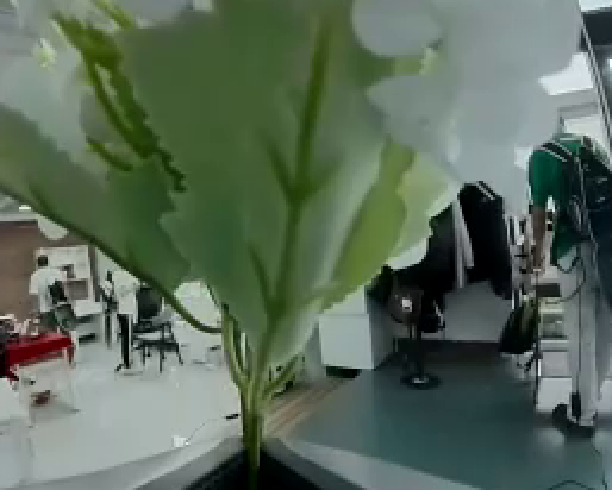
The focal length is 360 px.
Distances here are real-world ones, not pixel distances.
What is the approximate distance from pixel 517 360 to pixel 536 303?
87.1 centimetres

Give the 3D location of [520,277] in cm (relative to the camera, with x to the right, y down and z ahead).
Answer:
(159.8, 22.2, 252.1)

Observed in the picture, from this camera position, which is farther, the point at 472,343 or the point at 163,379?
the point at 163,379

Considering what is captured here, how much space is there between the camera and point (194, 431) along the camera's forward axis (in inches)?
102.06

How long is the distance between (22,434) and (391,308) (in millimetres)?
2478

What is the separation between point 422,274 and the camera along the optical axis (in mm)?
2470

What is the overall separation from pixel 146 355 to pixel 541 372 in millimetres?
4636

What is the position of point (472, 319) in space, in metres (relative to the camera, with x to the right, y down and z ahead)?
(1.424, 0.621, 2.932)

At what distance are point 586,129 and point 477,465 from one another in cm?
277.8

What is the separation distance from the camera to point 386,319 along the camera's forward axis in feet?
10.530

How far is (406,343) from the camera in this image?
10.776 feet

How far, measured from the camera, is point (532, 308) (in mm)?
2464

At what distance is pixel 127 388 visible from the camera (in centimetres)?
359.1

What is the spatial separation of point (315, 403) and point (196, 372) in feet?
6.517

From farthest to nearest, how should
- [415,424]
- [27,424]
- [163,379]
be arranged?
1. [163,379]
2. [415,424]
3. [27,424]

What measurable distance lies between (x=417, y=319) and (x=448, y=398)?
1.918 feet

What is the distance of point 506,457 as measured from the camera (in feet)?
5.155

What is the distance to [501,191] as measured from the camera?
265.6 cm

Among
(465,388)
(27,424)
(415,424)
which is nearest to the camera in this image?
(27,424)

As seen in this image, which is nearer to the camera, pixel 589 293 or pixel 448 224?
pixel 589 293

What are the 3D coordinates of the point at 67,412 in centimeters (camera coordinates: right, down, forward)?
(-238.9, 170.0, 296.5)

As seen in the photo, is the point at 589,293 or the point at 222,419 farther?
the point at 222,419

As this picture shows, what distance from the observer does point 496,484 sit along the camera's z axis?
1.396 metres
